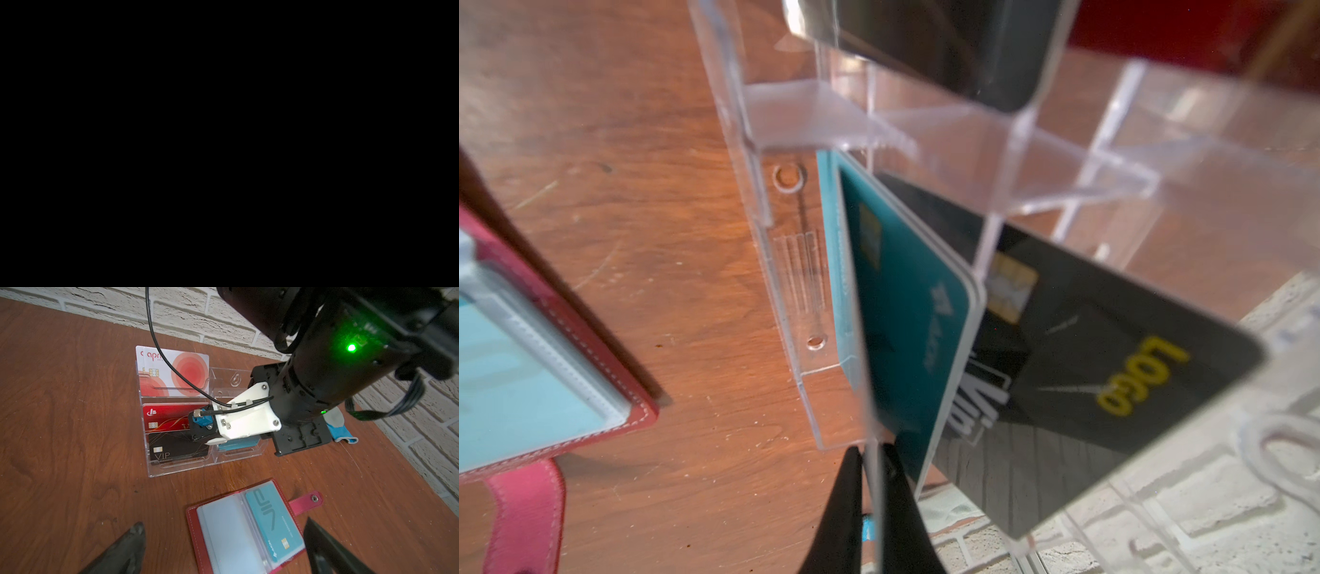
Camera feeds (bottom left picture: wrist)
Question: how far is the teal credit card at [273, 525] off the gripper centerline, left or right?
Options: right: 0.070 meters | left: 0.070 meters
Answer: right: 0.070 meters

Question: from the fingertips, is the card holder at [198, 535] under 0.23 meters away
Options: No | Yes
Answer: Yes

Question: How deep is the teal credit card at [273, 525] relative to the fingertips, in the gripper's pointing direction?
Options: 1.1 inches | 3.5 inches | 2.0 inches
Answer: 3.5 inches

